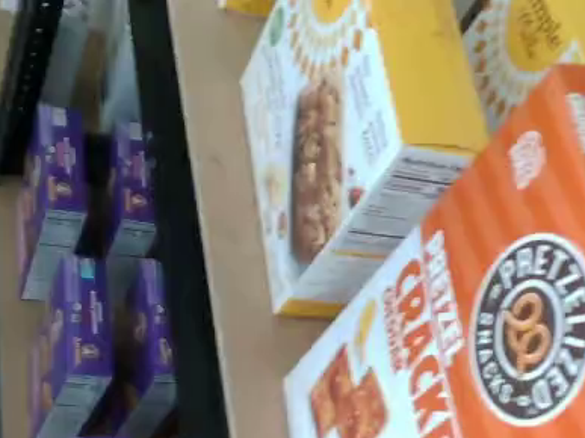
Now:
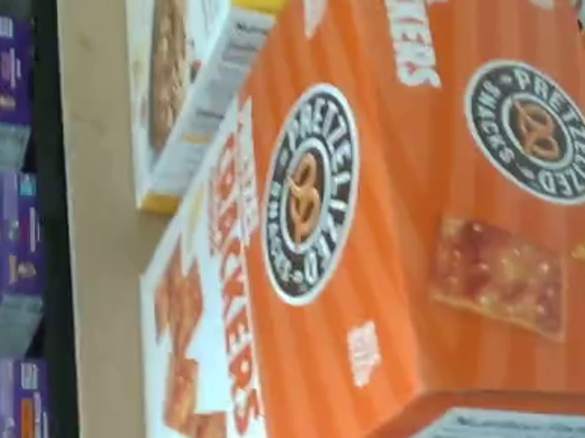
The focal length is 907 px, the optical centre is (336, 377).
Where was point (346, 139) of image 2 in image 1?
[581, 285]
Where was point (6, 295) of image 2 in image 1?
[70, 376]
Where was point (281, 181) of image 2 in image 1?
[493, 313]
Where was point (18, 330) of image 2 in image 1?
[79, 408]
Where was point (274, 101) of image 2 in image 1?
[476, 240]
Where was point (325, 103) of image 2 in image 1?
[550, 250]
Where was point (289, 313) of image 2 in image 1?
[513, 433]
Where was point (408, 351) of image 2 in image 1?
out of view
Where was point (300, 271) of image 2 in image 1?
[526, 396]
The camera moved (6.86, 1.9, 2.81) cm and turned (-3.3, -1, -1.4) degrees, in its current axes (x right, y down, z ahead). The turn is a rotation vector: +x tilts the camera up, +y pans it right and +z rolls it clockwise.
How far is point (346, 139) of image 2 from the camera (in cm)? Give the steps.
Match in image 1: (581, 285)
Lens distortion: small
Without the rotation = (581, 285) rotated by (3.3, 1, 1.4) degrees = (603, 238)
Parallax in x = 603 - 346 = 257 px
Pixels from centre = 603 - 336 = 267 px
Depth = (focal length * move right - pixels from centre * move ahead) / parallax = (907 * 6.86 - 267 * 2.81) / 257 = (6222.02 - 750.27) / 257 = 5471.75 / 257 = 21.3 cm
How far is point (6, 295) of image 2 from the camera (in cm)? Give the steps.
Match in image 1: (70, 376)
Lens distortion: small
Without the rotation = (70, 376) rotated by (3.3, 1, 1.4) degrees = (87, 318)
Parallax in x = 87 - 6 = 81 px
Pixels from centre = 87 - 336 = -249 px
Depth = (focal length * move right - pixels from centre * move ahead) / parallax = (907 * 6.86 - (-249) * 2.81) / 81 = (6222.02 - (-699.69)) / 81 = 6921.71 / 81 = 85.5 cm
